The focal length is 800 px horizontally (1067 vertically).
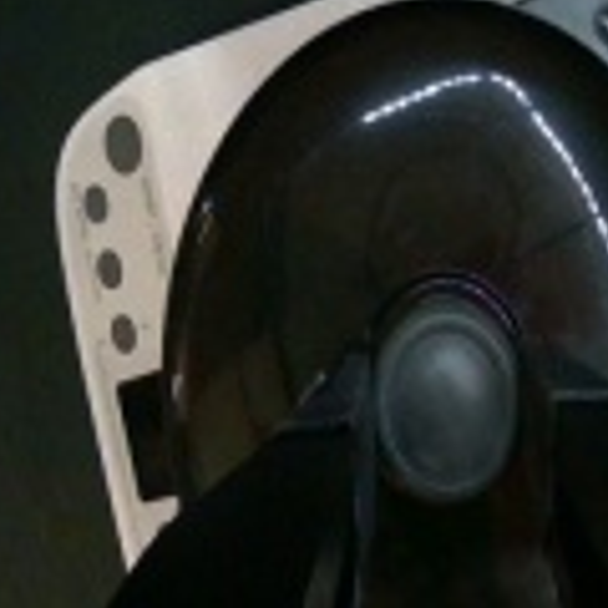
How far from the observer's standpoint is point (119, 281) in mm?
246

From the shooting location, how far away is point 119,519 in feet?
0.82

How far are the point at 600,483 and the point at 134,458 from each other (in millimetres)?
179

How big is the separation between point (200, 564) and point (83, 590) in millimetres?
198

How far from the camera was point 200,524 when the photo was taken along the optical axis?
0.299ft

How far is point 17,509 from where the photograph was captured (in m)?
0.27

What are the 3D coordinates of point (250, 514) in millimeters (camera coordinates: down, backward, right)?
(18, -92, -6)

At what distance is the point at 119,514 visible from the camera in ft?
0.82

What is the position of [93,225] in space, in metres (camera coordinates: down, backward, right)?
(-0.018, -0.246, -0.062)

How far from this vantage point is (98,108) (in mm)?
243

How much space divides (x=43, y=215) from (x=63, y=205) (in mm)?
24

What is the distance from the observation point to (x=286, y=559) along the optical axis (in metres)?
0.08

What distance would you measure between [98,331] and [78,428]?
0.104 feet

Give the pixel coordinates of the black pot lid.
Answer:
(544, 179)

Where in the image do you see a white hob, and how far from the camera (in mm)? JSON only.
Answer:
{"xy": [124, 255], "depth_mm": 245}

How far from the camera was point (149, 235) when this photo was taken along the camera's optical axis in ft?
0.80
